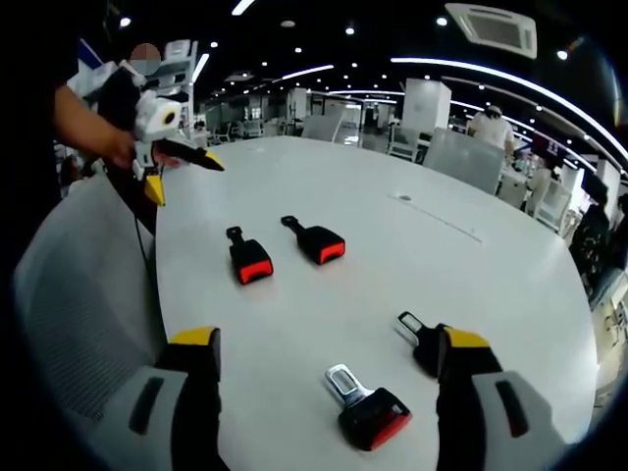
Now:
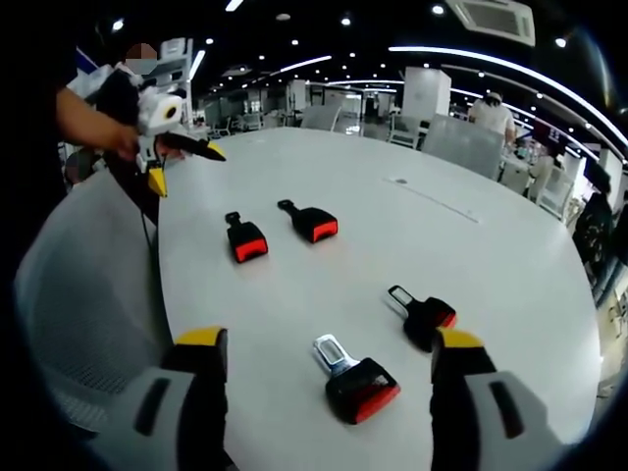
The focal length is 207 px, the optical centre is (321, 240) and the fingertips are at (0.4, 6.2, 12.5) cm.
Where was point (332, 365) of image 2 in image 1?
[345, 395]
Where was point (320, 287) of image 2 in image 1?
[328, 313]
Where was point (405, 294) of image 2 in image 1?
[415, 321]
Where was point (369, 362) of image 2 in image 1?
[383, 392]
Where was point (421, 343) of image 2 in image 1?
[431, 370]
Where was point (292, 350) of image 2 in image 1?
[303, 380]
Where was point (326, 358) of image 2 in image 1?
[339, 388]
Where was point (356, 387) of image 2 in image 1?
[371, 416]
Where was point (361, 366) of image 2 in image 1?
[375, 396]
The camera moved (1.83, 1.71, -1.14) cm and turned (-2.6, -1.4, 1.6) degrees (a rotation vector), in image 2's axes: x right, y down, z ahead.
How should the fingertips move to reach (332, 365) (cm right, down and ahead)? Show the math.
Same point in image 1: (345, 395)
Lens distortion: too large to triangulate
Depth ≈ 16.0 cm
Right of the camera ≈ 1.0 cm
Down from the camera ≈ 11.1 cm
Offset = (right, down, depth) − fingertips = (1.0, 11.1, 16.0) − (0.4, 6.2, 12.5) = (0.6, 4.9, 3.5) cm
Between the fingers? no
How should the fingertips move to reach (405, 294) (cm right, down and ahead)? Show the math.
Same point in image 1: (415, 321)
Lens distortion: too large to triangulate
Depth ≈ 21.9 cm
Right of the camera ≈ 9.7 cm
Down from the camera ≈ 6.3 cm
Offset = (right, down, depth) − fingertips = (9.7, 6.3, 21.9) − (0.4, 6.2, 12.5) = (9.3, 0.1, 9.4) cm
Between the fingers? no
